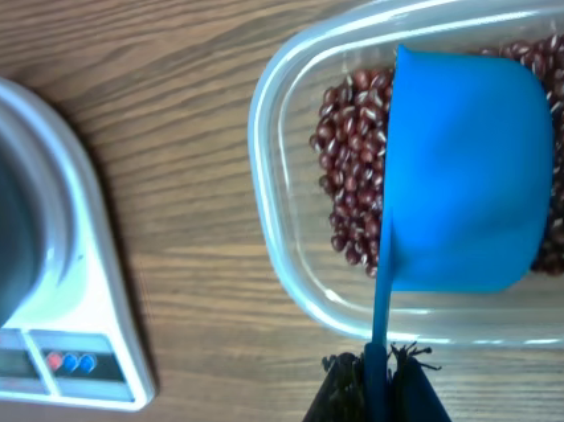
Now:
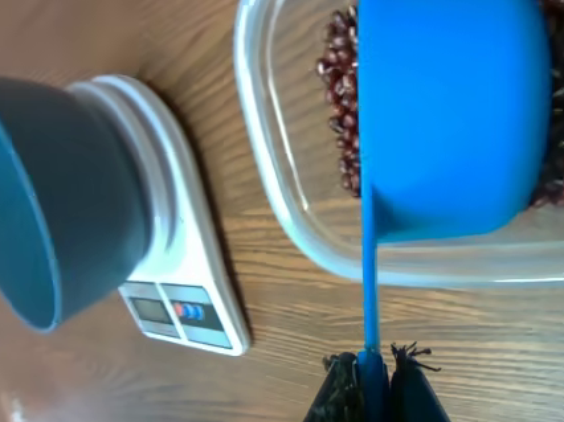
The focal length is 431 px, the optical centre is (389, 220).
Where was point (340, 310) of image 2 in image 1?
[280, 352]
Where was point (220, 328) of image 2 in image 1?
[119, 379]
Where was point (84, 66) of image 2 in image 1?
out of view
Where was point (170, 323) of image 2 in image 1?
[34, 377]
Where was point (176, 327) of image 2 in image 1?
[45, 381]
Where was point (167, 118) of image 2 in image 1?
[67, 137]
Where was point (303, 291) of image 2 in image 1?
[235, 334]
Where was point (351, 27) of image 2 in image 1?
[359, 97]
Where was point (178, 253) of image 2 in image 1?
[68, 295]
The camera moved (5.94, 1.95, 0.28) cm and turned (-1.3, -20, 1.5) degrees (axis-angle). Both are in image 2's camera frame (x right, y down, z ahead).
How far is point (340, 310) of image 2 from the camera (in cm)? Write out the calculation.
In image 1: (280, 352)
Lens distortion: small
Without the rotation = (280, 352) rotated by (1.3, 20, -1.5) degrees = (436, 339)
Shift in x = 436 - 340 = 96 px
Pixels from centre = 436 - 389 = 47 px
Depth = (focal length * move right - pixels from centre * move ahead) / shift = (431 * 5.94 - 47 * 0.28) / 96 = (2560.14 - 13.16) / 96 = 2546.98 / 96 = 26.5 cm
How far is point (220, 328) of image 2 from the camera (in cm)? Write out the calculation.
In image 1: (119, 379)
Lens distortion: small
Without the rotation = (119, 379) rotated by (1.3, 20, -1.5) degrees = (301, 352)
Shift in x = 301 - 220 = 81 px
Pixels from centre = 301 - 389 = -88 px
Depth = (focal length * move right - pixels from centre * move ahead) / shift = (431 * 5.94 - (-88) * 0.28) / 81 = (2560.14 - (-24.64)) / 81 = 2584.78 / 81 = 31.9 cm
